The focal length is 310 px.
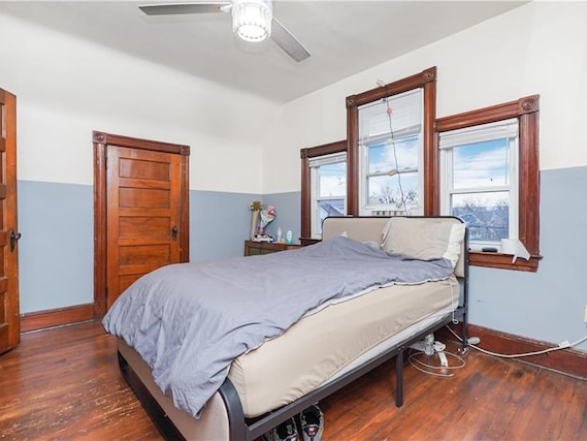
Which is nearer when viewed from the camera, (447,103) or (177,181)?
(447,103)

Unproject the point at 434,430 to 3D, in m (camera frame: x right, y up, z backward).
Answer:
(0.71, -1.05, -1.53)

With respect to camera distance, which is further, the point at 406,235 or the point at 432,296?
the point at 406,235

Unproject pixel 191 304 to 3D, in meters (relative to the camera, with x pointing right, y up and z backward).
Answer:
(-0.45, -0.37, -1.36)

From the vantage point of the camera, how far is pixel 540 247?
7.10 feet

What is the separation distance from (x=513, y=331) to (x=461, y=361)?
474 mm

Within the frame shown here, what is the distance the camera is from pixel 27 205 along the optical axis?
9.71 ft

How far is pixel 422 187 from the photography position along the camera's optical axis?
2.85 m

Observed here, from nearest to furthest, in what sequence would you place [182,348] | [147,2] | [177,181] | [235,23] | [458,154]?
[182,348]
[235,23]
[147,2]
[458,154]
[177,181]

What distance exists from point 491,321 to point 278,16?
292cm

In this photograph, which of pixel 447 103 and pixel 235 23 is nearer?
pixel 235 23

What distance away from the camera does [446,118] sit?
266cm

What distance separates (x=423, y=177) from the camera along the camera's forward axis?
9.29 feet

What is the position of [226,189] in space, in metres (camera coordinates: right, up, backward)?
(-0.94, 0.44, -4.38)

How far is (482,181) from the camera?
8.35 ft

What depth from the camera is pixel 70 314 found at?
3.17m

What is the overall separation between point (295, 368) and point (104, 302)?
3.02 m

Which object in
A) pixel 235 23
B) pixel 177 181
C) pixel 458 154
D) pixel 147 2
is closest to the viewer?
pixel 235 23

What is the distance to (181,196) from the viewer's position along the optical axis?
394cm

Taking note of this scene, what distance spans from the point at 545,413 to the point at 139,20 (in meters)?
3.79

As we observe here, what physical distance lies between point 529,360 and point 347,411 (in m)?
1.51

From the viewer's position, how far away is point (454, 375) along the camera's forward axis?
6.74 ft

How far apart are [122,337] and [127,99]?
2.64m
